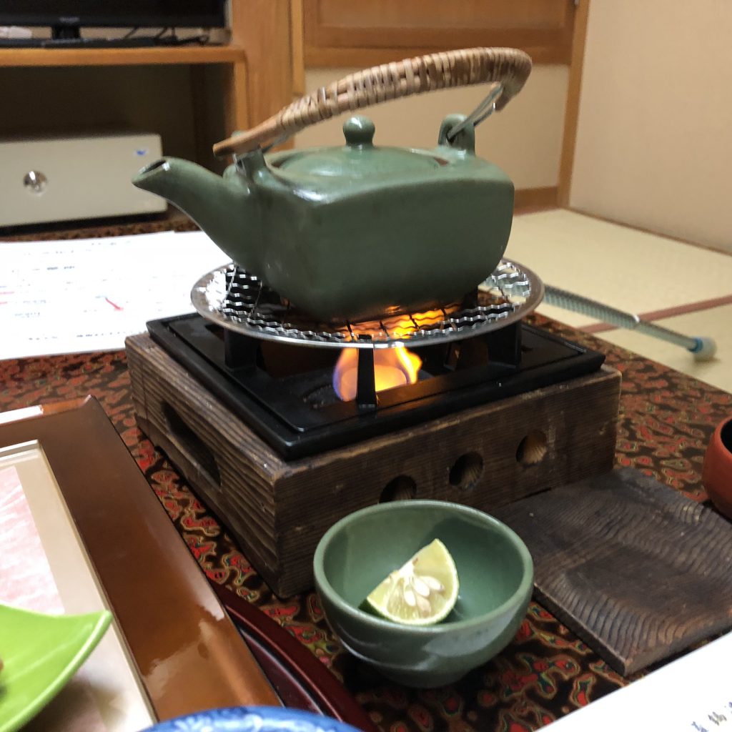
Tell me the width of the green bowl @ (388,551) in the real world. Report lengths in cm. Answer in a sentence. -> The real-world width of the green bowl @ (388,551) is close to 8 cm.
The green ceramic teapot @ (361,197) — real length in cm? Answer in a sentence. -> The object referred to as the green ceramic teapot @ (361,197) is roughly 15 cm long.
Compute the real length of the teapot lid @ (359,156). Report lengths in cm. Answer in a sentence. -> Measured end to end, the teapot lid @ (359,156) is approximately 7 cm.
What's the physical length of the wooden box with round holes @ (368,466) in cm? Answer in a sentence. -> Measured along its longest side, the wooden box with round holes @ (368,466) is about 18 cm.
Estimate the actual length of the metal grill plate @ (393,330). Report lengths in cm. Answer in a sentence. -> The longest measurement of the metal grill plate @ (393,330) is around 15 cm.
